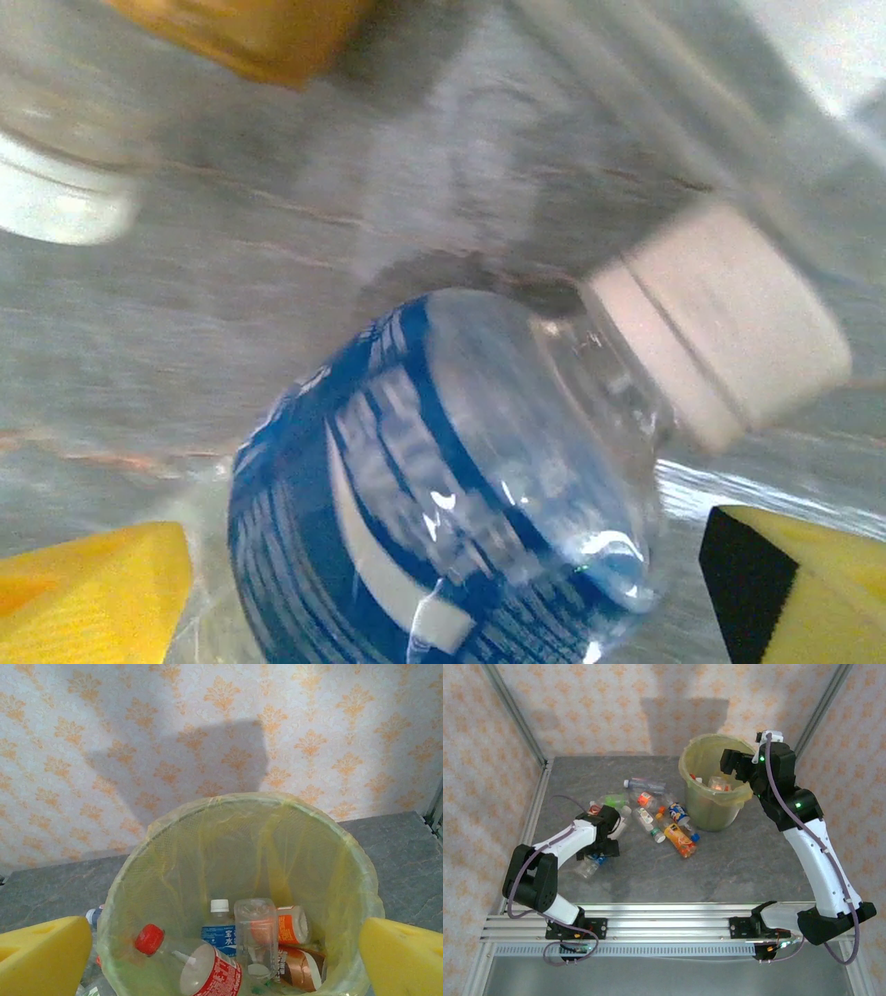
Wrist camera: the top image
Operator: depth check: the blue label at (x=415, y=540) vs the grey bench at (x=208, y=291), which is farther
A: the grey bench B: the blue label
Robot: A
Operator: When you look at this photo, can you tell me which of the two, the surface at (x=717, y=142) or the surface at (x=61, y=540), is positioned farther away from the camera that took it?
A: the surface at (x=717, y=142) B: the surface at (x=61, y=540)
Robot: B
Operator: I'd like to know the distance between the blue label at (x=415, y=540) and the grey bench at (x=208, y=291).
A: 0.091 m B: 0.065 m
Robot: A
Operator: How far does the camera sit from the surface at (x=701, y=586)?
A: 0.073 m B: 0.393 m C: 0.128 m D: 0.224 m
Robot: C
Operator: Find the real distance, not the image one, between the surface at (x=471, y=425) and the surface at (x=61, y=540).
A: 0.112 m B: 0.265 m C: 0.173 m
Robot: C
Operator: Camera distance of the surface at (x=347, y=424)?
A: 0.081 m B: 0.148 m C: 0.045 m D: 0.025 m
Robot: A
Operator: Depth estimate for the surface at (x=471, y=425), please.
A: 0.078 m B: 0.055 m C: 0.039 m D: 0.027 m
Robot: A
